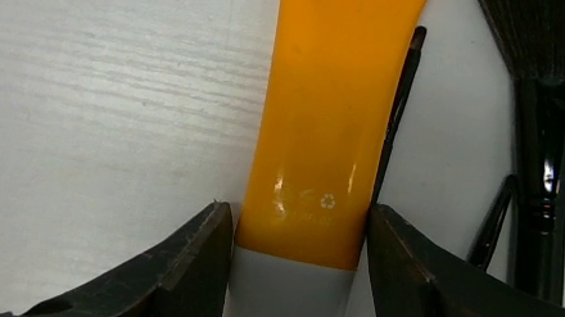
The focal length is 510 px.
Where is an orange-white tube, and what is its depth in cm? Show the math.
Position in the image: (328, 146)
Edge pixels: (257, 142), (375, 170)
Size in the image = sqrt((375 - 257)^2 + (170 - 142)^2) = 121 px
Physical size ≈ 3.3 cm
Depth = focal length * physical size / size in the image = 510 * 3.3 / 121 = 13.9 cm
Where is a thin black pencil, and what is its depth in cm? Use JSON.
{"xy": [397, 121], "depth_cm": 15.3}
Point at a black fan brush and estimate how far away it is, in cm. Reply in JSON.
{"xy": [552, 5], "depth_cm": 14.5}
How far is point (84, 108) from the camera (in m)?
0.15
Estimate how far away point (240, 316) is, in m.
0.14
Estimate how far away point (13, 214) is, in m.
0.15
